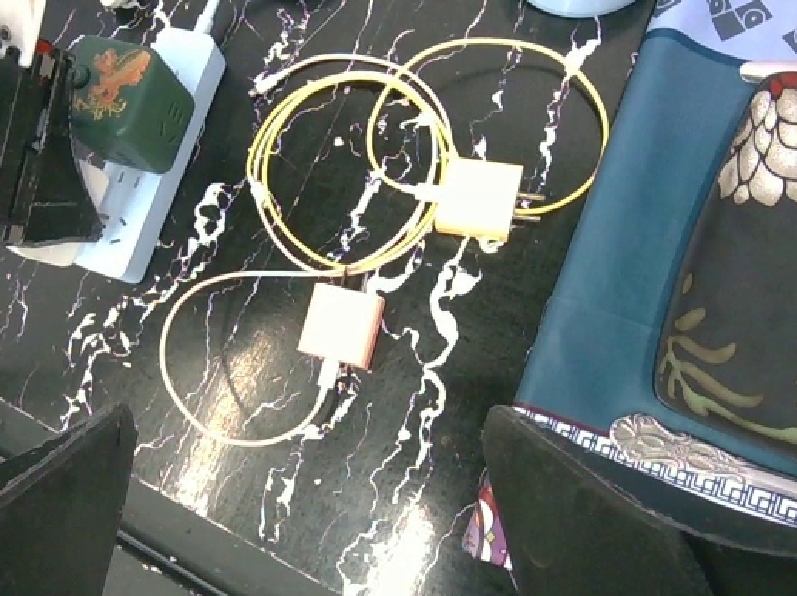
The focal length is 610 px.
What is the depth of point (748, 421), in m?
0.302
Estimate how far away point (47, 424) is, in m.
0.417
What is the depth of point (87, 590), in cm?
11.7
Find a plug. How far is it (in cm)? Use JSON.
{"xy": [344, 318], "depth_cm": 35.2}
